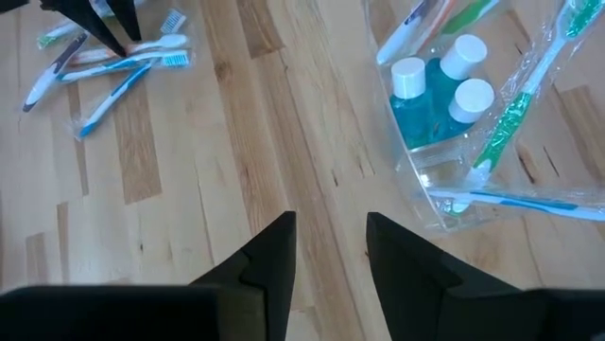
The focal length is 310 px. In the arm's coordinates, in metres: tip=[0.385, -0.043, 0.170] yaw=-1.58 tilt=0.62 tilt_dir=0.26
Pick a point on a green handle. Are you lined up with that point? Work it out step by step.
Green handle: pixel (515, 113)
Where the gripper would land if it went straight down: (351, 236)
Gap right in the picture ≈ 0.105 m
Gap up in the picture ≈ 0.070 m
Picture right, in the arm's axes = (cos(yaw), sin(yaw)) = (cos(-1.58), sin(-1.58)) = (-0.009, -1.000)
Picture up, in the arm's axes = (-sin(yaw), cos(yaw)) = (1.000, -0.009)
Move = gap right · picture right + gap up · picture up = 0.105 · (-0.009, -1.000) + 0.070 · (1.000, -0.009) = (0.069, -0.106) m
Goal = tip + move = (0.385, -0.043) + (0.069, -0.106) = (0.454, -0.149) m
Length of the move = √(0.069² + (-0.106)²) = 0.126 m
Lined up (within 0.02 m)? 0.126 ≥ 0.02, so no
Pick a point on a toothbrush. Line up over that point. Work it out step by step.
Toothbrush: pixel (173, 41)
Where the gripper would land if it went straight down: (351, 236)
Gap right in the picture ≈ -0.197 m
Gap up in the picture ≈ 0.223 m
Picture right, in the arm's axes = (cos(yaw), sin(yaw)) = (cos(-1.58), sin(-1.58)) = (-0.009, -1.000)
Picture up, in the arm's axes = (-sin(yaw), cos(yaw)) = (1.000, -0.009)
Move = gap right · picture right + gap up · picture up = -0.197 · (-0.009, -1.000) + 0.223 · (1.000, -0.009) = (0.225, 0.195) m
Goal = tip + move = (0.385, -0.043) + (0.225, 0.195) = (0.610, 0.152) m
Length of the move = √(0.225² + 0.195²) = 0.298 m
Lined up already (within 0.02 m)? 0.298 ≥ 0.02, so no
